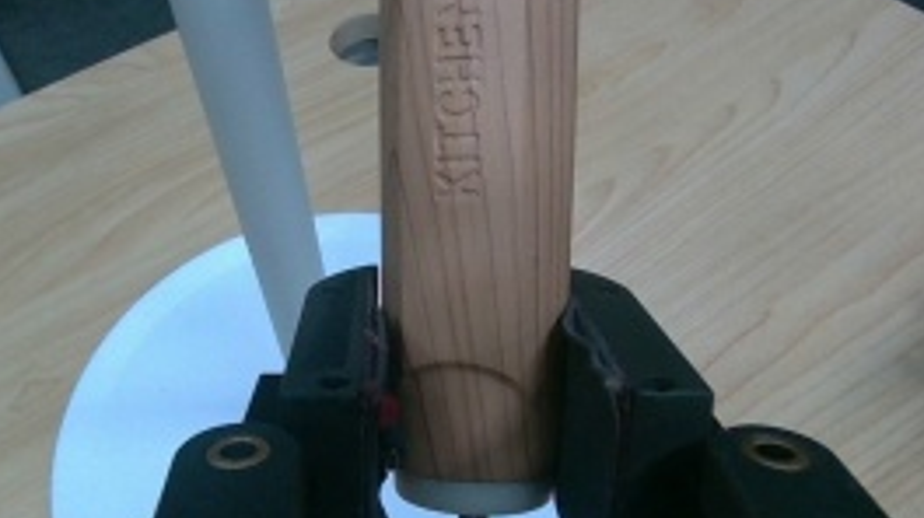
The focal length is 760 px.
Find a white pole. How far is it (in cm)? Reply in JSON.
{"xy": [229, 113], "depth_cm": 16.6}
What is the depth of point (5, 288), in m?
0.346
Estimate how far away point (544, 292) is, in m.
0.094
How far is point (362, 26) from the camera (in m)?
0.440
